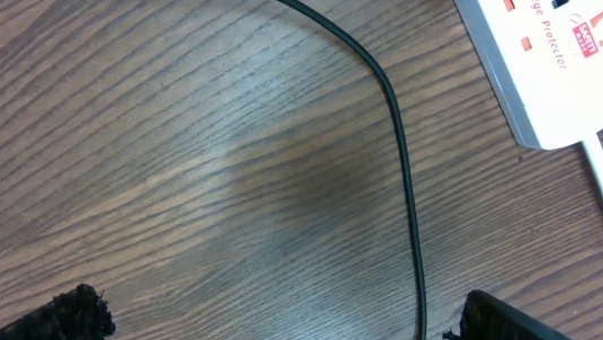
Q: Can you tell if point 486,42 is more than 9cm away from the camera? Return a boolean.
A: True
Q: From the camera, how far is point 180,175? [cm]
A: 23cm.
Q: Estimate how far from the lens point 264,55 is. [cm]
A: 22cm.
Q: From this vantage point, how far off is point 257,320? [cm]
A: 24cm.
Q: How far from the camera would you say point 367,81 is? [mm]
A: 220mm.
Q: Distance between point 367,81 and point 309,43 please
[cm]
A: 4cm.
